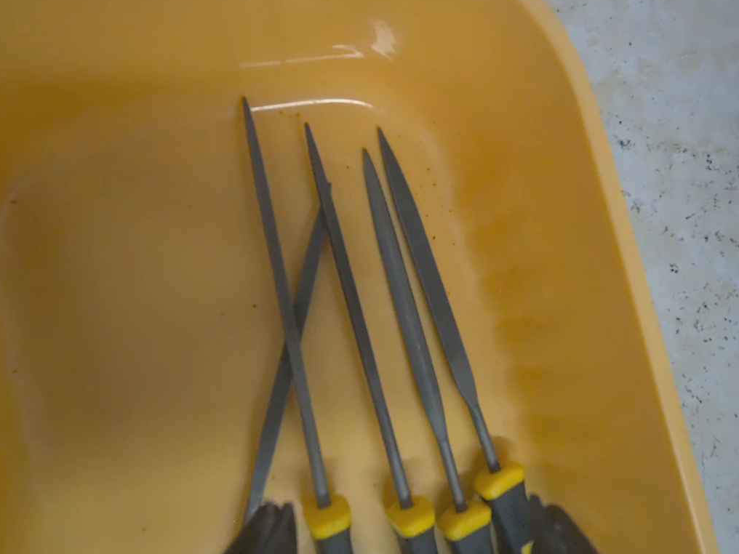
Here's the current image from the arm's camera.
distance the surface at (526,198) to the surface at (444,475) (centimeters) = 9
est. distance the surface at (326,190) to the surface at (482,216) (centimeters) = 5
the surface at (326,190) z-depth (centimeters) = 15
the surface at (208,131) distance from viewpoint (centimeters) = 15
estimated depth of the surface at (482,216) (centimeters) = 16
